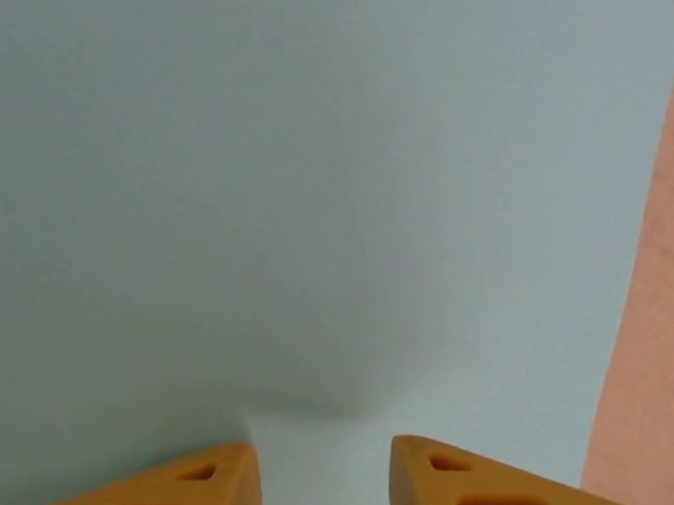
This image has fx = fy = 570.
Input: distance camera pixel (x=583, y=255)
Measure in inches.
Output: 4.9 inches
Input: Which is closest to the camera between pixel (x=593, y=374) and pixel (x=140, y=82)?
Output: pixel (x=140, y=82)
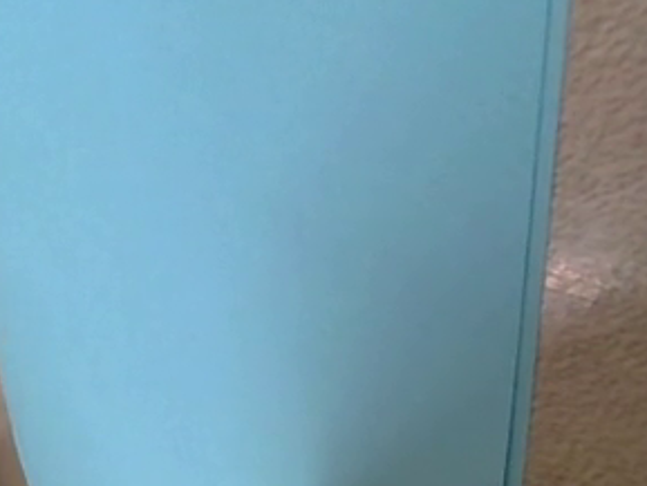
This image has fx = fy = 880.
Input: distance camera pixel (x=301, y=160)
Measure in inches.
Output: 2.9 inches
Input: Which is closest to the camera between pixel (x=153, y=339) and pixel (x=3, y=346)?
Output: pixel (x=153, y=339)
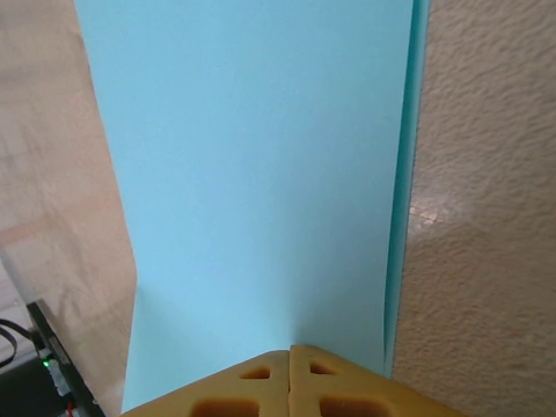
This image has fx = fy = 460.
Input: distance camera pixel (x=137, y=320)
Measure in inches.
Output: 7.3 inches
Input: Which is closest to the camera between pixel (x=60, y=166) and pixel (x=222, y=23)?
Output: pixel (x=222, y=23)
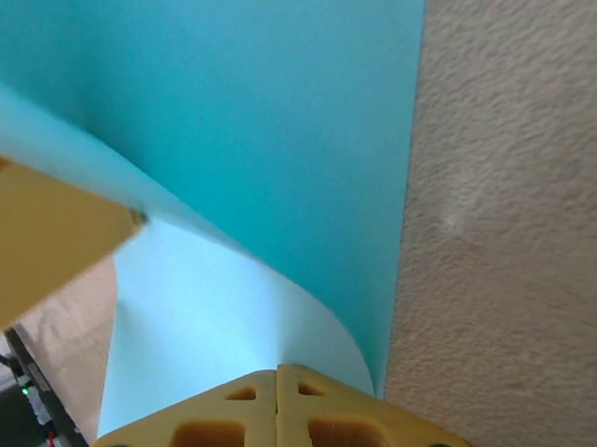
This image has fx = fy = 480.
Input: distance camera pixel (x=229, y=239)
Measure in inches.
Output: 3.4 inches
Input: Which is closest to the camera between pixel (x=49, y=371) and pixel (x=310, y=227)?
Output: pixel (x=310, y=227)
